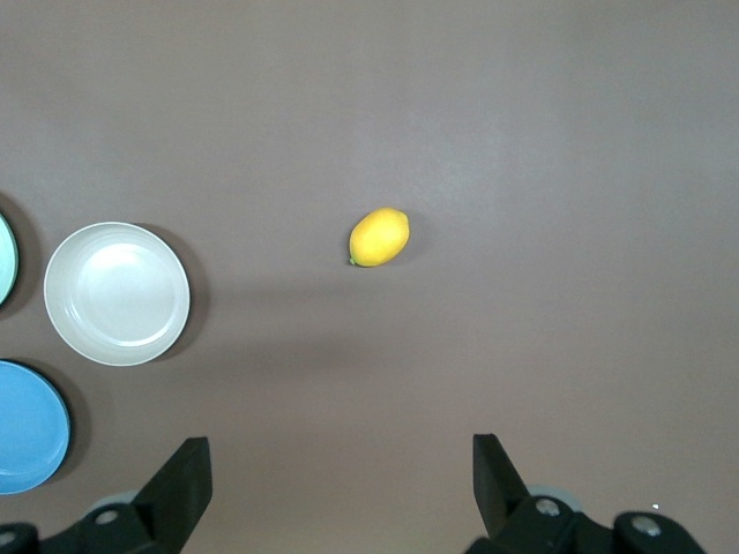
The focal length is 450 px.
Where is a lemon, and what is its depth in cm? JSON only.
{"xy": [378, 239], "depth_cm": 55.4}
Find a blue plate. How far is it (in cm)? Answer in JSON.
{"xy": [35, 418], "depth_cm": 63.1}
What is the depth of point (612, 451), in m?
0.64
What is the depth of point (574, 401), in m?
0.63
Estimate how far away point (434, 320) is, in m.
0.62
